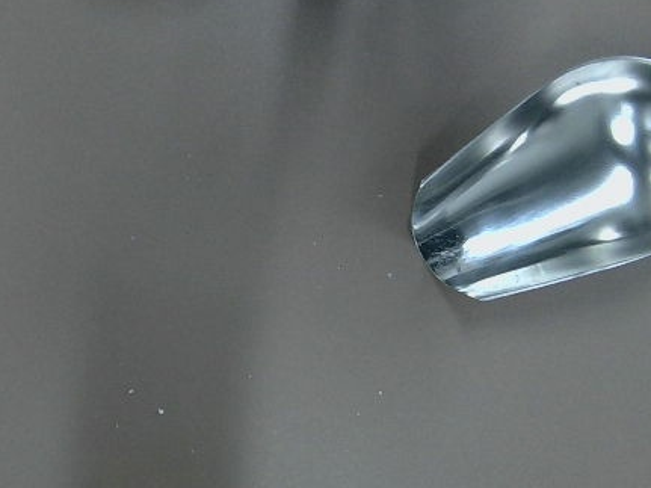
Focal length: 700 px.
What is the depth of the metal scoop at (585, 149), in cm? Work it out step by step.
True span: about 9.7 cm
Opposite edges: (564, 75), (618, 265)
Apparent span = sqrt((618 - 564)^2 + (265 - 75)^2) = 198 px
Depth = focal length * true span / apparent span = 700 * 9.7 / 198 = 34.3 cm
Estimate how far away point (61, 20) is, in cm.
38.5
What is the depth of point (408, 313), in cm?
37.3
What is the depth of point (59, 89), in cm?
38.3
